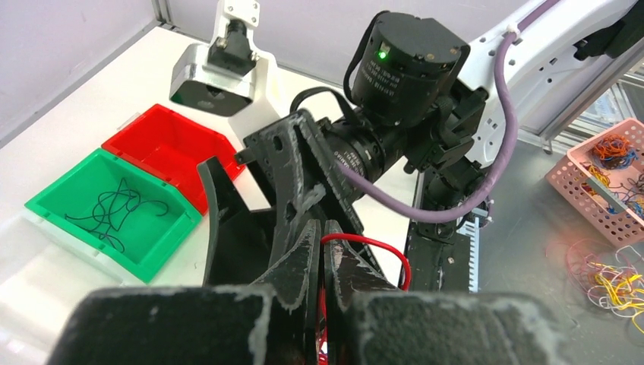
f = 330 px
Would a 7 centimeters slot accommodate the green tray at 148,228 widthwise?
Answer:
No.
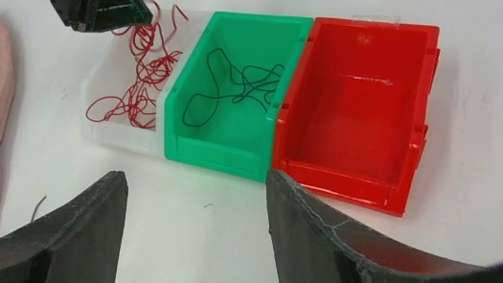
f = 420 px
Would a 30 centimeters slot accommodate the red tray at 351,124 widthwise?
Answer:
Yes.
